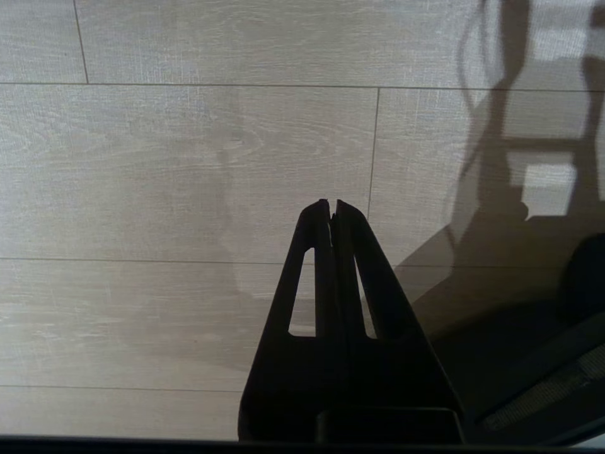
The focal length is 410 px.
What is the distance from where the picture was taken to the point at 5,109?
0.41 meters

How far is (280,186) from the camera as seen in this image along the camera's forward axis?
0.44 metres

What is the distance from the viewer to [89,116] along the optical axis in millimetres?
415

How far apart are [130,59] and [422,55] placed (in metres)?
0.28

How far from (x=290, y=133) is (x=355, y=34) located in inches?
4.37

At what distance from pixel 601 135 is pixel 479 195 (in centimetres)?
13.0

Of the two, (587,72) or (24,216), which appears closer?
(587,72)

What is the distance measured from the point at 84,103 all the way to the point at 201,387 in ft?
1.24

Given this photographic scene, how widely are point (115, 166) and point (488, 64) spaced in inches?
15.34

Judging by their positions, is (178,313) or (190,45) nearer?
(190,45)

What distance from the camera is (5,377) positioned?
54.7cm

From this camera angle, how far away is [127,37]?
386 mm

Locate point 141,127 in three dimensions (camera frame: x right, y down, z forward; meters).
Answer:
(-0.165, -0.102, 0.419)

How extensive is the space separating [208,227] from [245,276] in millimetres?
74

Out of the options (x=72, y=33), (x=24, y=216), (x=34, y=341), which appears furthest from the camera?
(x=34, y=341)

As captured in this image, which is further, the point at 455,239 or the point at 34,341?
the point at 34,341

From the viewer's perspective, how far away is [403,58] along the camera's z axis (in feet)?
1.29

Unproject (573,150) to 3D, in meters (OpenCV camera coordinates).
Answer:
(0.280, -0.079, 0.427)

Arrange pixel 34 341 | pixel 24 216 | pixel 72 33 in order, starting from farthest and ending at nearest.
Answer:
pixel 34 341 → pixel 24 216 → pixel 72 33

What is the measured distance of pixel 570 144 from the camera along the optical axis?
1.392 ft

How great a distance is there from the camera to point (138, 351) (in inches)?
20.76

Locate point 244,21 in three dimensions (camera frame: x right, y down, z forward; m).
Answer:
(-0.054, -0.191, 0.381)

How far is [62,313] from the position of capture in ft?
1.66
